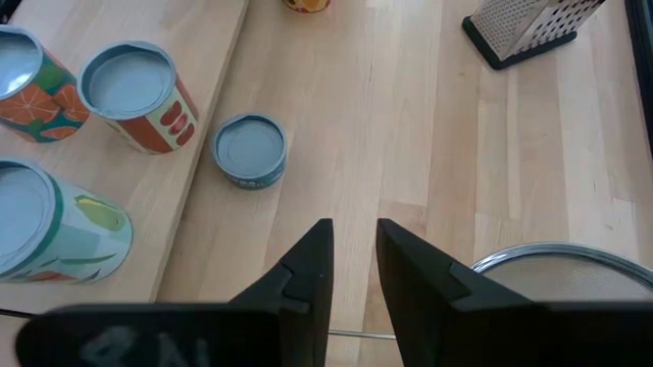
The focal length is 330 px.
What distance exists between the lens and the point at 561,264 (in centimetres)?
24.2

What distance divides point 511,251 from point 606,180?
18.1cm

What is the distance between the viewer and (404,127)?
13.50 inches

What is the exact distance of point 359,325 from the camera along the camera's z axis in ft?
0.908

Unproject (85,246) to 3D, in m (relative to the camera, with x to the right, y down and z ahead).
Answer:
(-0.144, 0.038, 0.195)

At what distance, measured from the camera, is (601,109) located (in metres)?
0.369

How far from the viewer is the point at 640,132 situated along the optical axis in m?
0.363

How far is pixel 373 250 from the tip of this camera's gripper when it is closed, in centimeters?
19.7

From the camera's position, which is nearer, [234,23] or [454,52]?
[234,23]

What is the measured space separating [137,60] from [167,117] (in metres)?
0.048

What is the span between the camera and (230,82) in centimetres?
34.7

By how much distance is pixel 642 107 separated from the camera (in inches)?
14.72

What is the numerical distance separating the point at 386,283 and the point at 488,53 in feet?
1.228

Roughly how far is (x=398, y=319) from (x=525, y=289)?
0.714 ft

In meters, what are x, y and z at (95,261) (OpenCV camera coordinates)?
(-0.148, 0.050, 0.211)

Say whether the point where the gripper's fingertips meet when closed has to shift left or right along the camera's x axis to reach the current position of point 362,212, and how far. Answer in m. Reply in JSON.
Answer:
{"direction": "right", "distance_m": 0.025}

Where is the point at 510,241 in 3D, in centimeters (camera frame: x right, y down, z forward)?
(17.6, 5.5, 31.0)

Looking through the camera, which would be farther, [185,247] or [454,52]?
[454,52]

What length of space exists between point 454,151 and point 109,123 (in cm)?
30.3

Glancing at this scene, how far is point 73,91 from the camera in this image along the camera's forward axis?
0.256 metres

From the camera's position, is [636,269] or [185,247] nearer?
[636,269]

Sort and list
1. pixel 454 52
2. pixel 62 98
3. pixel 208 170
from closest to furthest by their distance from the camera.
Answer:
pixel 62 98 → pixel 208 170 → pixel 454 52

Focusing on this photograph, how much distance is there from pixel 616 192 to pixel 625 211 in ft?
0.068

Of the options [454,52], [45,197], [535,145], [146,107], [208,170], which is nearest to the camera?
[45,197]

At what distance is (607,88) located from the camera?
1.247ft

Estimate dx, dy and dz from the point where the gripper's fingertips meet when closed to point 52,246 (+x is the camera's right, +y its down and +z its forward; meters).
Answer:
(-0.154, 0.015, 0.063)

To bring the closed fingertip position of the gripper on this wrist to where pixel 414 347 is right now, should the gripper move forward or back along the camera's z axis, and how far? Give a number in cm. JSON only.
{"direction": "back", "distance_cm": 3.4}
